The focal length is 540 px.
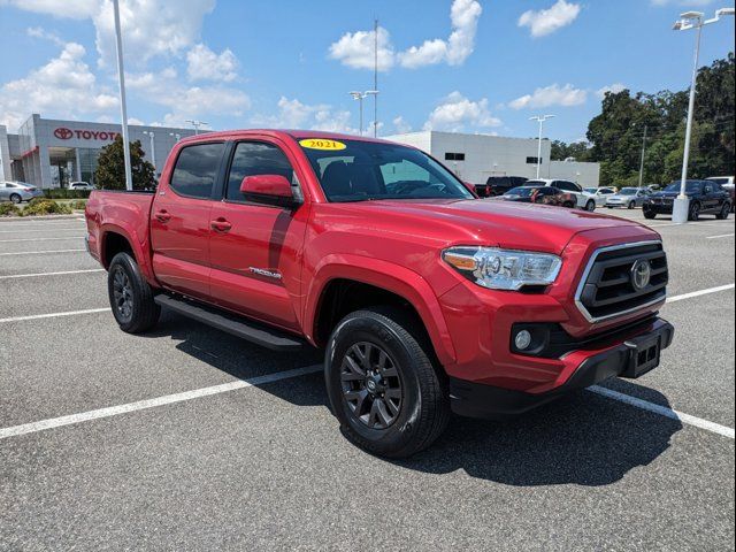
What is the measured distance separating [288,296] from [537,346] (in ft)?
5.69

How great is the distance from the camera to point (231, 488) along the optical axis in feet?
9.41

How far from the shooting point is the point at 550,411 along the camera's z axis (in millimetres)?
3908

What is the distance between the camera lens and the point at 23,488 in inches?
112

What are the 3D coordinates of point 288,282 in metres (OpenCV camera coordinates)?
(-0.54, 0.04, 3.69)

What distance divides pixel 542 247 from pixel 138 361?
3.75 meters

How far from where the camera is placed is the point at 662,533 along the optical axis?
252 centimetres

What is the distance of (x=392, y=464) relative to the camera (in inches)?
124

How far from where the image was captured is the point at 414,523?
2.59m

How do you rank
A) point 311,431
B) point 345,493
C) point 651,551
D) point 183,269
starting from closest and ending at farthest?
1. point 651,551
2. point 345,493
3. point 311,431
4. point 183,269

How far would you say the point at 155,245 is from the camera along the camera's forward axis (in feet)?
16.9

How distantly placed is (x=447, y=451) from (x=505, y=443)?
15.7 inches

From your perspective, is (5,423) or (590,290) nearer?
(590,290)

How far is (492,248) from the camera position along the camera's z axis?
8.89 feet

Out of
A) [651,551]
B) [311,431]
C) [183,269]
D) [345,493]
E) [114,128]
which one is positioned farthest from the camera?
[114,128]

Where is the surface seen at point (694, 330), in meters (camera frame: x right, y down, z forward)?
(3.62, 0.61, 6.00)

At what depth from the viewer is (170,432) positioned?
3.50 meters

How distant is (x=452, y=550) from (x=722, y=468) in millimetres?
1762

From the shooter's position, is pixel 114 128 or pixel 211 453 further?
pixel 114 128

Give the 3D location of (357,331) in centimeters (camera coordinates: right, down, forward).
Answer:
(-7, 33, 322)

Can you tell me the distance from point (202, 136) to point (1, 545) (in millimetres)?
3610

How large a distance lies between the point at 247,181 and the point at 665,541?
118 inches

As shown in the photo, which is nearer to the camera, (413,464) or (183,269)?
(413,464)
